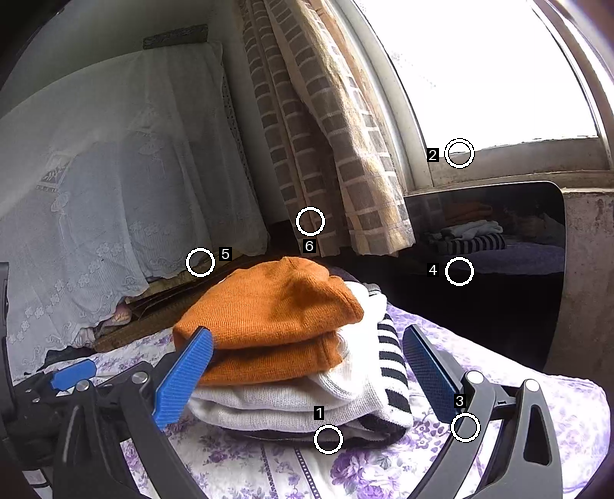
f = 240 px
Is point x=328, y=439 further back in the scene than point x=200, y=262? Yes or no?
No.

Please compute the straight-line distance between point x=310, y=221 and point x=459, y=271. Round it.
0.36 meters.

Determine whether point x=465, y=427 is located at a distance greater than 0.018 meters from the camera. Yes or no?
Yes.

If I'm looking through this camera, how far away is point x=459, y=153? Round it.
0.40 meters.

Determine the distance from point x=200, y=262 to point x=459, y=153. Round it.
0.75 meters.

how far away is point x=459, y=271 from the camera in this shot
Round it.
0.47 meters.

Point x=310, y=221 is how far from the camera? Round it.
0.46 meters.

